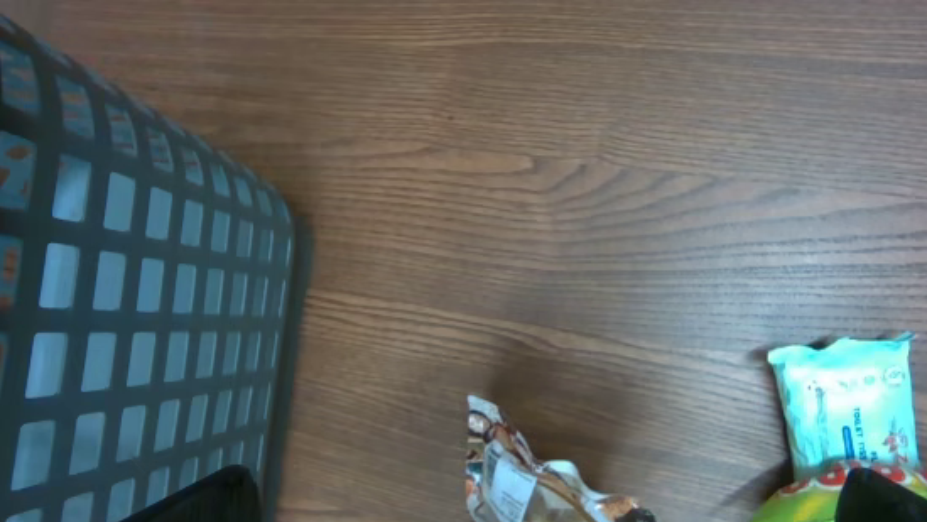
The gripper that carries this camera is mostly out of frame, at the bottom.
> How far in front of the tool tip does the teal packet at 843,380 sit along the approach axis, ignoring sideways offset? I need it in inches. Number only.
7.9
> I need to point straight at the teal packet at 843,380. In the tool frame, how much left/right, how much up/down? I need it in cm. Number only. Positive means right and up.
[18.1, -11.1]
